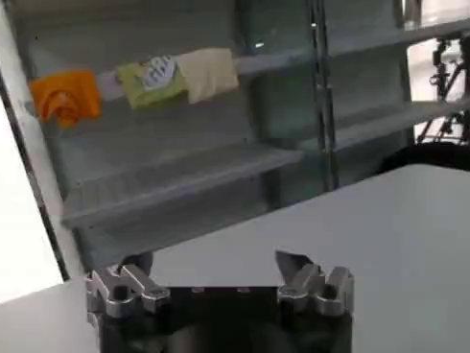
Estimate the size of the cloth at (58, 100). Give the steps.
True size ~ 18.0 cm
Edges: (37, 107), (98, 90)
Size in pixels = sqrt((98 - 37)**2 + (107 - 90)**2) = 63 px
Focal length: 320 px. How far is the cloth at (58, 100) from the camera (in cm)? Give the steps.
Depth = focal length * true size / size in pixels = 320 * 18.0 / 63 = 91.4 cm
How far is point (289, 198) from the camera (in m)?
1.439
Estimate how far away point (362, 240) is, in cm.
44.1
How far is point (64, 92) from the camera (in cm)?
91.5
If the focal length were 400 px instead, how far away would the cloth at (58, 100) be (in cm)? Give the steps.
Depth = focal length * true size / size in pixels = 400 * 18.0 / 63 = 114.3 cm
